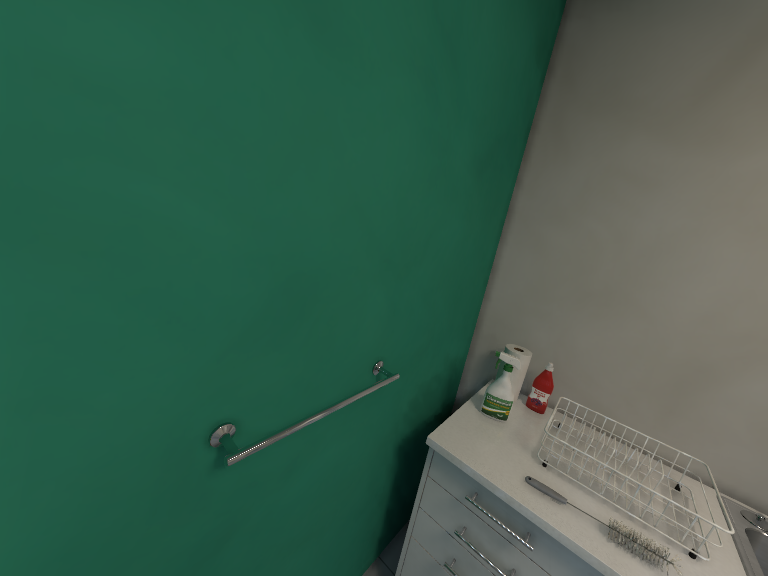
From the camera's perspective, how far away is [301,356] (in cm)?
65.0

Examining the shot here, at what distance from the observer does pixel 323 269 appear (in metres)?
0.623

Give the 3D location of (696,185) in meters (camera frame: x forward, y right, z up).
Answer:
(0.965, 1.043, 0.342)

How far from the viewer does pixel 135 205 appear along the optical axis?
364 millimetres

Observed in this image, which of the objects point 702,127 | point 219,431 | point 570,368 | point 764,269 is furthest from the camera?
point 570,368

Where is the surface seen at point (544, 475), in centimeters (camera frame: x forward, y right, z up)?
(90.9, 50.5, -59.0)

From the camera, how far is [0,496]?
35.0 centimetres

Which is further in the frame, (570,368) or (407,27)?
(570,368)

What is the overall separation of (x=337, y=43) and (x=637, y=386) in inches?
56.83

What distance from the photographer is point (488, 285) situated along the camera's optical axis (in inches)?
56.50

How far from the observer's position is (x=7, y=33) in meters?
0.264

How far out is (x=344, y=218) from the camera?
625mm

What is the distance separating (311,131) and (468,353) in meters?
1.325

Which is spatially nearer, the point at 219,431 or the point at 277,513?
the point at 219,431

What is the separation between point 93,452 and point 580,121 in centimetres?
166.7

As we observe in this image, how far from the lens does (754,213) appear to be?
89.1 centimetres

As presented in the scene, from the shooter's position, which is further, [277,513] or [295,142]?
[277,513]

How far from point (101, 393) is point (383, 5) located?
0.792 meters

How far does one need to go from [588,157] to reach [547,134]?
0.196 m

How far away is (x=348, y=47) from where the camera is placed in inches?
20.32

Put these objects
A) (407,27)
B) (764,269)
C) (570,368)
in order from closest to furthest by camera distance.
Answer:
1. (407,27)
2. (764,269)
3. (570,368)

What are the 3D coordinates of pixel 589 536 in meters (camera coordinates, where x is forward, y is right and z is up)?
(0.741, 0.526, -0.637)

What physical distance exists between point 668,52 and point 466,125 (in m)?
0.789
